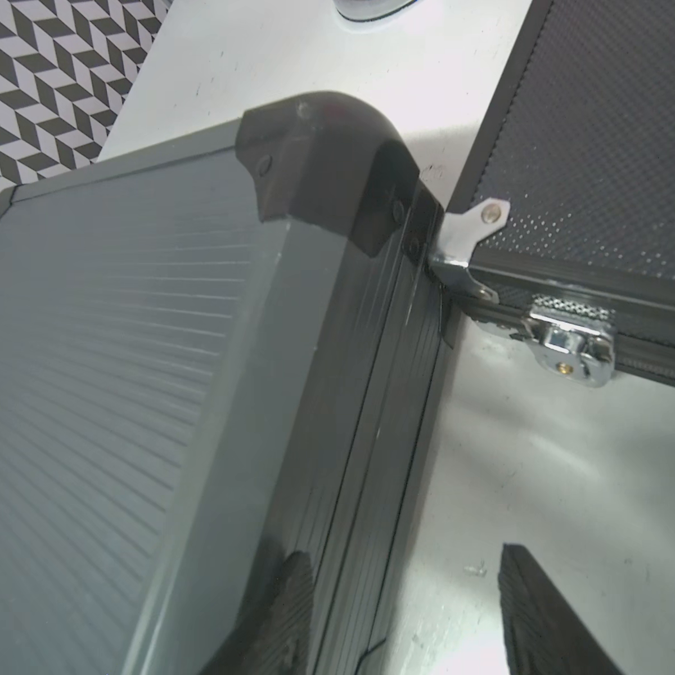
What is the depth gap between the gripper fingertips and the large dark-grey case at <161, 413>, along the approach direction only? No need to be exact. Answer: Around 2 cm forward.
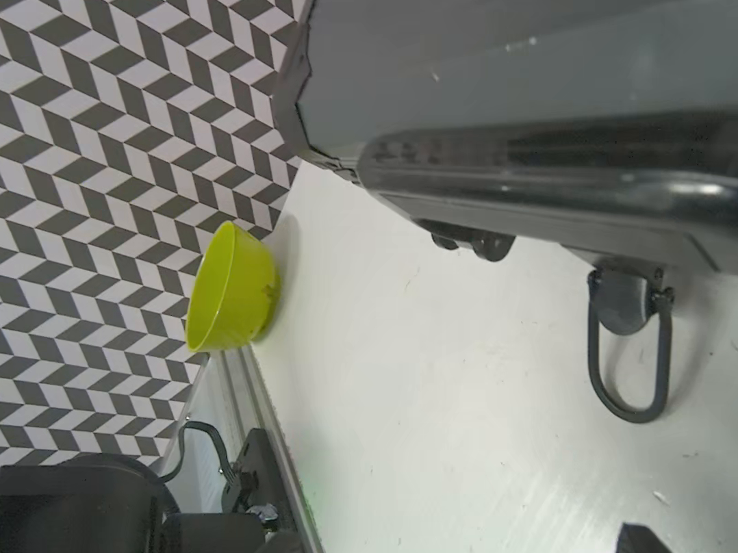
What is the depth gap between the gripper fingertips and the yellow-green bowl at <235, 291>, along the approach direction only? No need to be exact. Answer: Around 27 cm forward.
